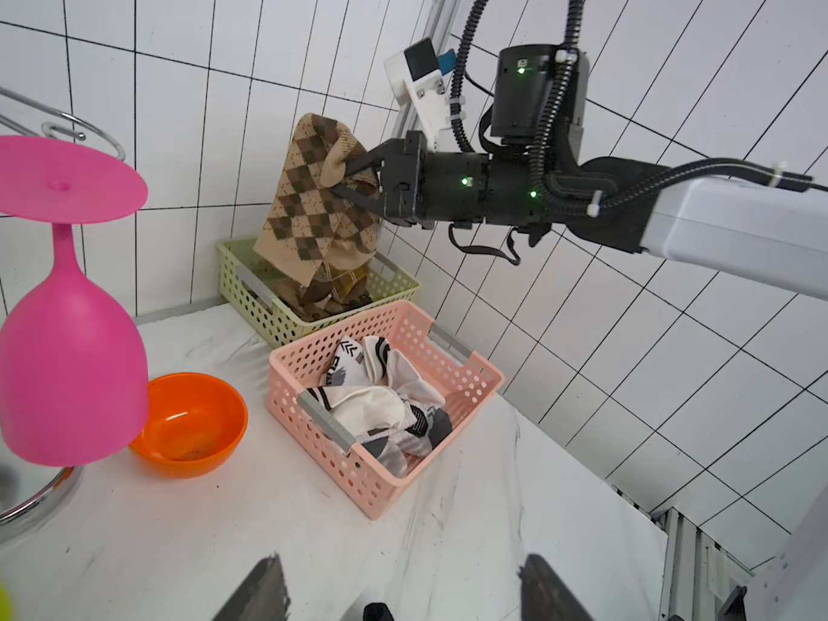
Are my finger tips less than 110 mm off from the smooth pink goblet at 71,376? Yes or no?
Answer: No.
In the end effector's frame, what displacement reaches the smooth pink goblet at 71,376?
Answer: The hand-frame displacement from the fingertips to the smooth pink goblet at 71,376 is 18.0 cm to the left, 3.3 cm down and 13.6 cm forward.
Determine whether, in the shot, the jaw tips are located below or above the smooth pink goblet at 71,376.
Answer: The jaw tips appear below the smooth pink goblet at 71,376 in the shot.
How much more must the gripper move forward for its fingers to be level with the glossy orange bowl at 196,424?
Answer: That'd be 29.2 cm.
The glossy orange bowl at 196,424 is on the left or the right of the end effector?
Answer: Should be left.
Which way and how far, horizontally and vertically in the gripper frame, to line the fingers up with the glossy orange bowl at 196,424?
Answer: The gripper should go 20.6 cm to the left and 18.4 cm down.
